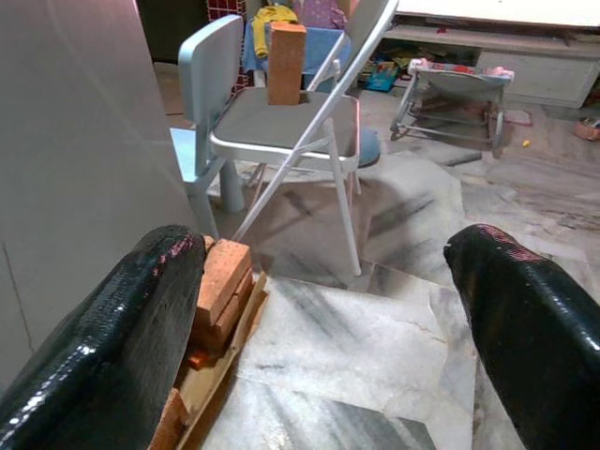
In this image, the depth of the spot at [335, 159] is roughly 89.5 centimetres.
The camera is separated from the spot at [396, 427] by 83.4 centimetres.
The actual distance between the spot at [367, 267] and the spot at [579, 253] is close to 70.9 centimetres.
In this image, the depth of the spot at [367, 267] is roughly 117.8 centimetres.
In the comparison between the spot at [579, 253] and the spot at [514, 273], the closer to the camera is the spot at [514, 273].
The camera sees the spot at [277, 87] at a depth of 108.3 centimetres.
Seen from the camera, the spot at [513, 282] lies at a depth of 7.4 centimetres.
